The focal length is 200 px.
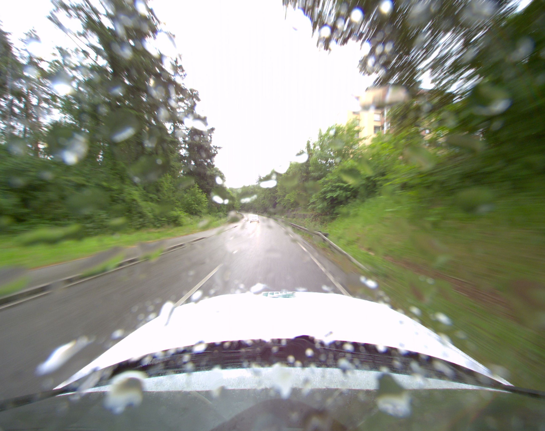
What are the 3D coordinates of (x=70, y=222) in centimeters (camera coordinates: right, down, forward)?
(-1230, 46, 1222)

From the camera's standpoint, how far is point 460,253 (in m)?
4.82

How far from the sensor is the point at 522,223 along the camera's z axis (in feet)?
14.1

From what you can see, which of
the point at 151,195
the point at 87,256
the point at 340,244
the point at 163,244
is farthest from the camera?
the point at 151,195

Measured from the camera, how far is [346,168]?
51.3ft

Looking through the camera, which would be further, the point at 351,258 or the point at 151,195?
the point at 151,195

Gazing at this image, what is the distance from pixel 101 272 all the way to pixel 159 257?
213 cm

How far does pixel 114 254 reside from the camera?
781 cm

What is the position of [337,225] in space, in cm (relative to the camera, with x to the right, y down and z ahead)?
(411, 73, 1369)

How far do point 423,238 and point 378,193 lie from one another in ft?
22.1

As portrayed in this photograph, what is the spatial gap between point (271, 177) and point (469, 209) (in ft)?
213

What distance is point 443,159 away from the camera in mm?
9193

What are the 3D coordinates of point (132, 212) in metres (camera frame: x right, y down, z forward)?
(-11.56, -0.18, 16.42)

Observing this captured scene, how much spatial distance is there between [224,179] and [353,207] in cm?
4993

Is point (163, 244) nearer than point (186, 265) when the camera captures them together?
No

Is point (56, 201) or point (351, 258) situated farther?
point (56, 201)

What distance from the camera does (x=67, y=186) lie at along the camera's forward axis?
50.5 ft

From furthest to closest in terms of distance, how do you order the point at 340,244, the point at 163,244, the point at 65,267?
the point at 163,244, the point at 340,244, the point at 65,267

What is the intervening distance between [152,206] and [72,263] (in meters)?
14.6

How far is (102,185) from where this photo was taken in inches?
604

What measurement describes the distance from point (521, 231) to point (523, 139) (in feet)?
8.21

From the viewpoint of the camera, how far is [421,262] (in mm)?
5476

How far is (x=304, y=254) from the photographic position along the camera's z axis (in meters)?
7.92
